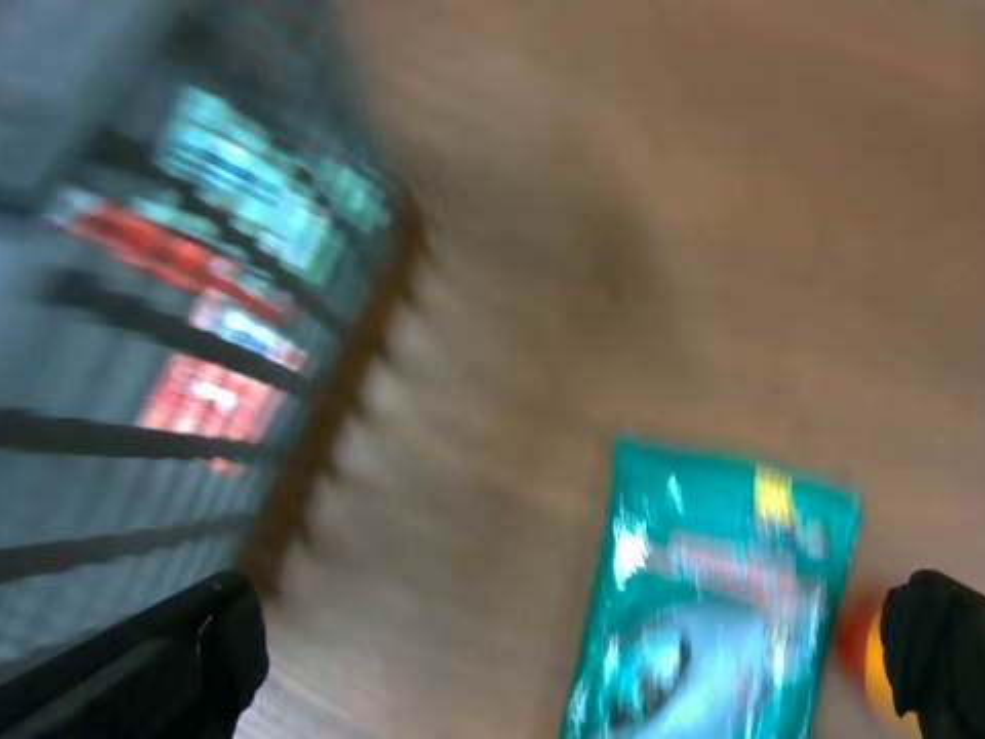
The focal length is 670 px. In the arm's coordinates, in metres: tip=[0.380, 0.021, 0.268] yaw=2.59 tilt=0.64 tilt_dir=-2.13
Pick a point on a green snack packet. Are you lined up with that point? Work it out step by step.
Green snack packet: pixel (731, 536)
Where the gripper would land if it went straight down: (577, 524)
Error right in the picture: about 0.082 m
Error up in the picture: about -0.006 m
Picture right, in the arm's axes = (cos(yaw), sin(yaw)) = (cos(2.59), sin(2.59)) = (-0.852, 0.524)
Picture up, in the arm's axes = (-sin(yaw), cos(yaw)) = (-0.524, -0.852)
Move = error right * picture right + error up * picture up = 0.082 * (-0.852, 0.524) + (-0.006) * (-0.524, -0.852) = (-0.067, 0.048) m
New position = tip + move = (0.380, 0.021) + (-0.067, 0.048) = (0.313, 0.069) m
Length of the move = sqrt((-0.067)^2 + 0.048^2) = 0.082 m
Lined up (within 0.02 m)? 0.082 >= 0.02, so no
